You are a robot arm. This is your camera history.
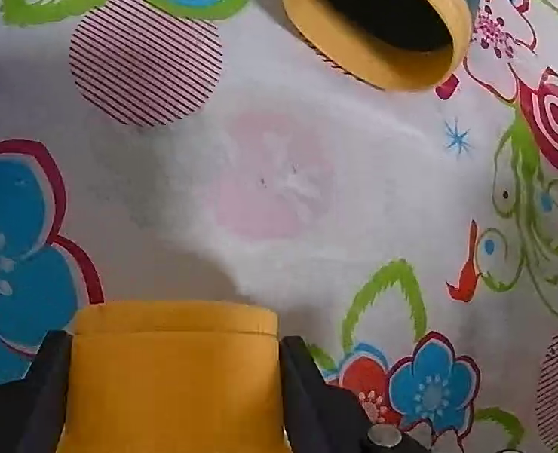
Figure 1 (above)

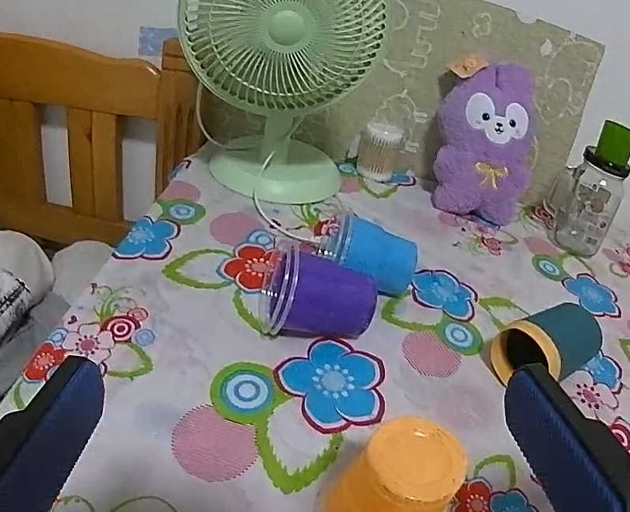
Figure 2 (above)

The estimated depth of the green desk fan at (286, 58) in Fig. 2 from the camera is 439 mm.
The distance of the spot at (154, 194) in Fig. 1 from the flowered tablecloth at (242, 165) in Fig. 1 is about 31 mm.
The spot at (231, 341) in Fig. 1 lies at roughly 96 mm from the camera.
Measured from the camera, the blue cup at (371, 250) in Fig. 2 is 418 mm away.
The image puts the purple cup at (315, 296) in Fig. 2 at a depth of 355 mm.
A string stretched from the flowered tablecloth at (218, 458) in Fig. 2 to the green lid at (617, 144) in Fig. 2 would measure 577 mm.
